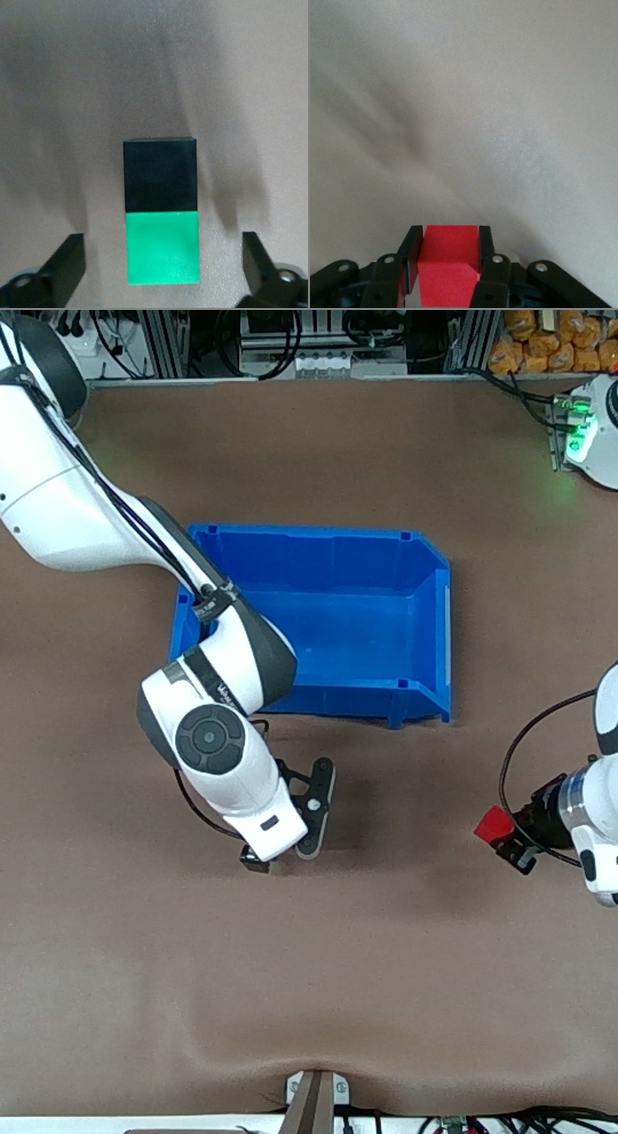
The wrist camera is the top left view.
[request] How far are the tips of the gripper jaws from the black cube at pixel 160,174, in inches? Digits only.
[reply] 2.2
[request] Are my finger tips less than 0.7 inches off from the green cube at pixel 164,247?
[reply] no
